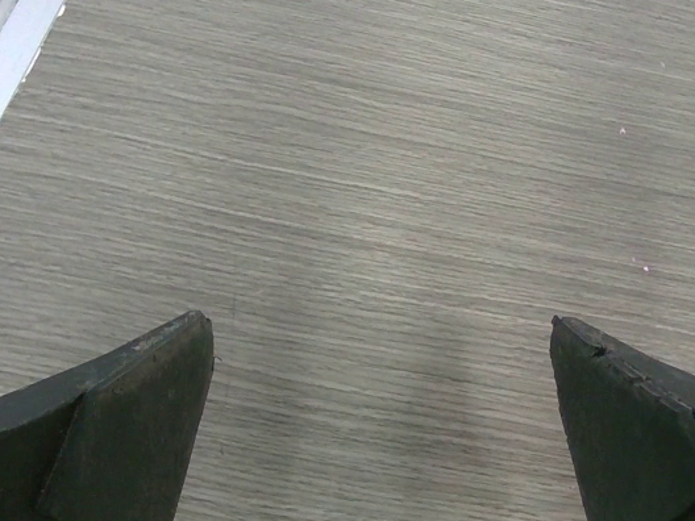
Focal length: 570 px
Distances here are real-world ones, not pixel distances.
Any idea how far the spot at pixel <525, 280> is from the spot at pixel <441, 290>?
Answer:
3.7 centimetres.
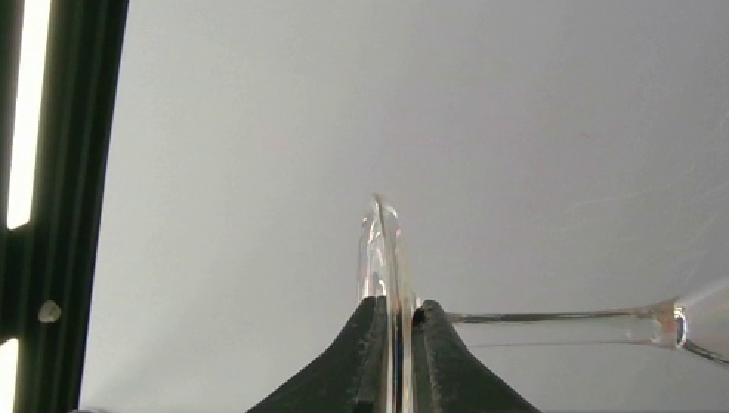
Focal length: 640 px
Any idea how far the spot at pixel <250, 37> is from the spot at pixel <433, 284>?
Answer:
34.2 centimetres.
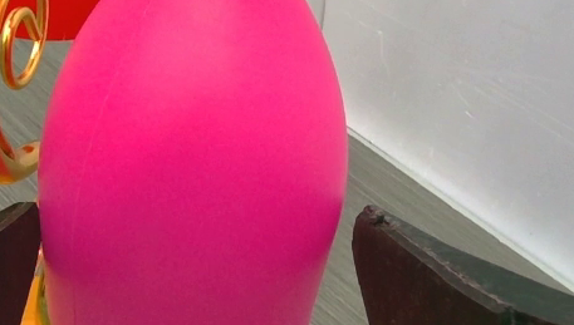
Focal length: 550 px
Any idea how far the spot at pixel <536, 211> is from the spot at pixel <518, 42>?
Answer:
13.8 centimetres.
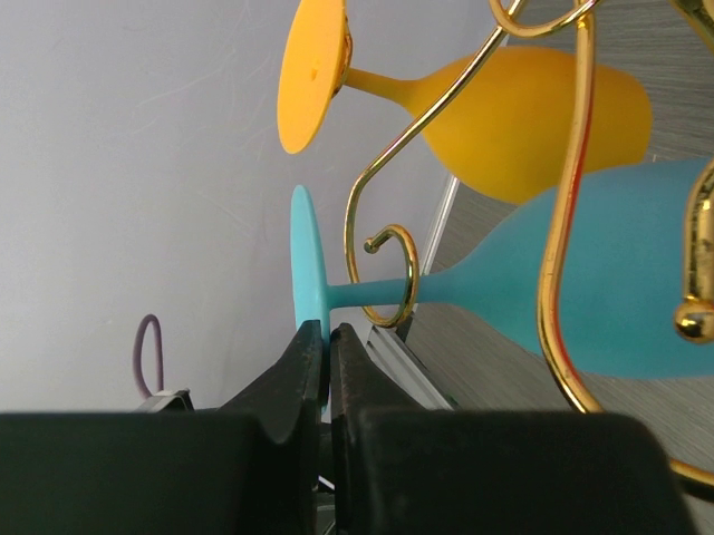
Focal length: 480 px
Any idea how far the spot at pixel <54, 302> is from the spot at pixel <19, 249>?
Answer:
8.0 centimetres.
